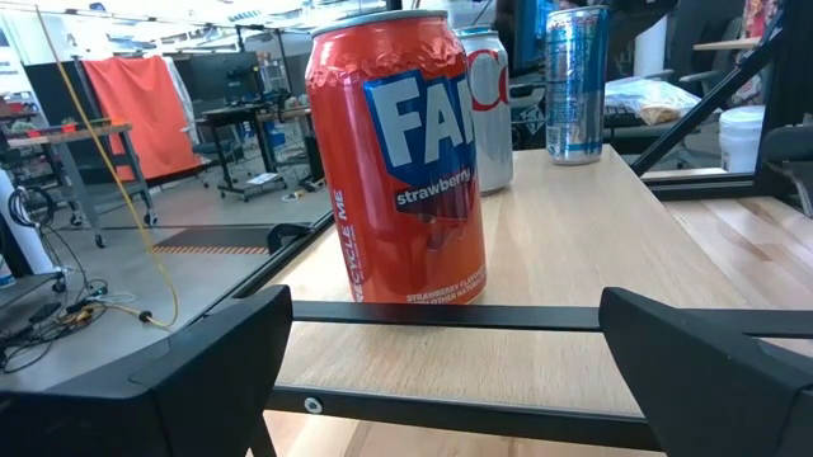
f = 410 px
- If the silver can near (577, 26) were pulled directly toward the red can near (385, 75), would it move to the right or left in the image?
- left
- To bring the silver can near (577, 26) into the middle of the view after focusing on the red can near (385, 75), should I tell the operator to pan left or right?
- right
- Imagine walking toward the camera from a point far beyond both objects along its line of sight. Which would you reach second, the red can near (385, 75) or the silver can near (577, 26)?
- the red can
